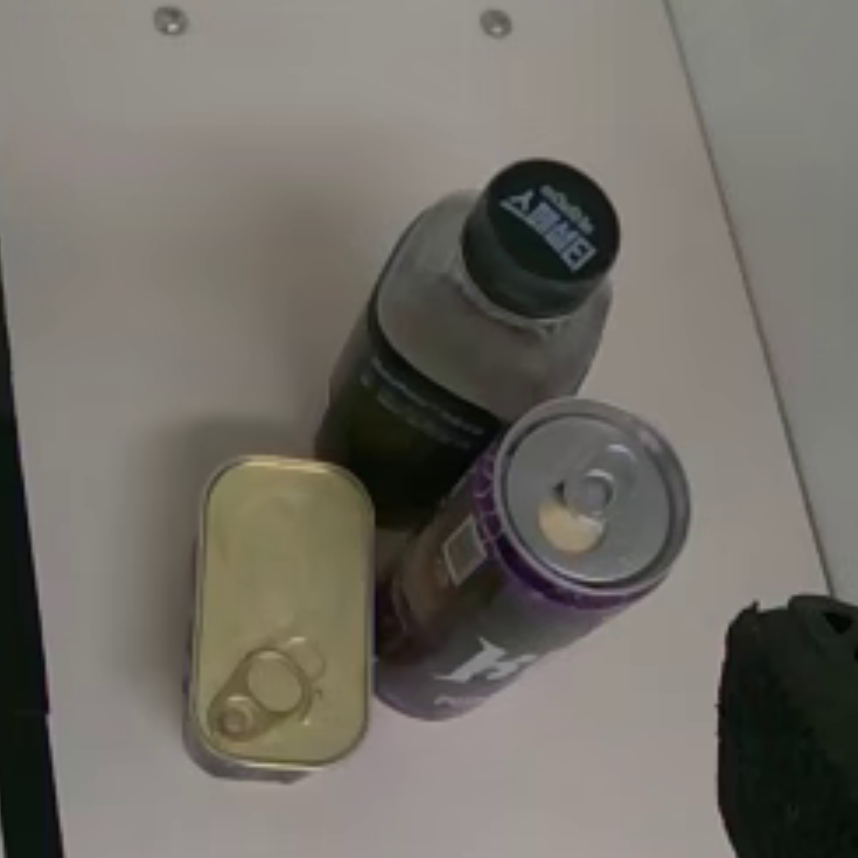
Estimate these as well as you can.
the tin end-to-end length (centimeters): 10.3
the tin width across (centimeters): 5.7
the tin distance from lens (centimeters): 43.5
